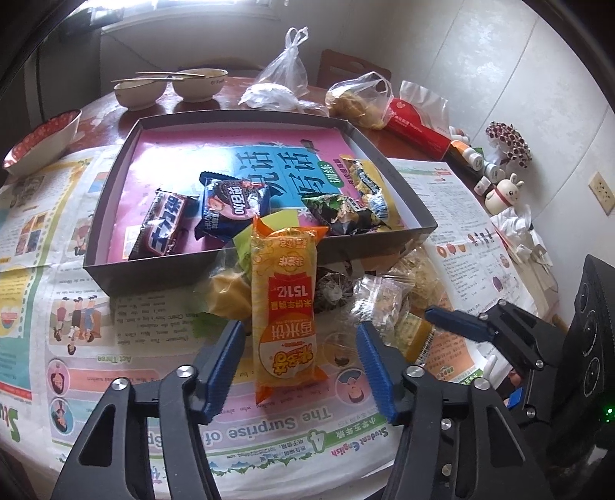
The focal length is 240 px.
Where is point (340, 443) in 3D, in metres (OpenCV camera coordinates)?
(0.024, 0.114, 0.118)

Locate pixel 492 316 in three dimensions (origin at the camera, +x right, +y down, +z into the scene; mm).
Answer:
(142, 40, 133)

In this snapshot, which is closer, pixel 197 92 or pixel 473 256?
pixel 473 256

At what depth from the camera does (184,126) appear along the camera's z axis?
241 millimetres

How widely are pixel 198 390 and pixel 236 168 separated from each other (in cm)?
21.6

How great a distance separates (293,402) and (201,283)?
93 millimetres

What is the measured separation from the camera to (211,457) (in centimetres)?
9.5

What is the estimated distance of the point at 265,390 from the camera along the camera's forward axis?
11.8cm

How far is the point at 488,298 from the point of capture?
0.781 ft

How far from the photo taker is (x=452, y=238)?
0.935 feet

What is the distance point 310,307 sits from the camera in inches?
4.89

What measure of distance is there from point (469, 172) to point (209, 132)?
59.8 centimetres

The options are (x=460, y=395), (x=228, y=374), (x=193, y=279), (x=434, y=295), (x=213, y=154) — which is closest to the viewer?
(x=460, y=395)

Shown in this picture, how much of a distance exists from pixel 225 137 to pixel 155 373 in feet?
0.879

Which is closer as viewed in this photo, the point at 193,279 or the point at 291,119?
the point at 193,279

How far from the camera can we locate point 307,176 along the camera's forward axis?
0.810 ft

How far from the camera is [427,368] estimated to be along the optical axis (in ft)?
0.543

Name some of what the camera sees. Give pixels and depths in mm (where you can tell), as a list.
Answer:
- newspaper (96,346)
- desk (105,131)
- long orange-yellow rice cracker pack (285,308): 118 mm
- brown bar (162,227): 144 mm
- grey tray (162,269): 128 mm
- yellow pack (369,185): 227 mm
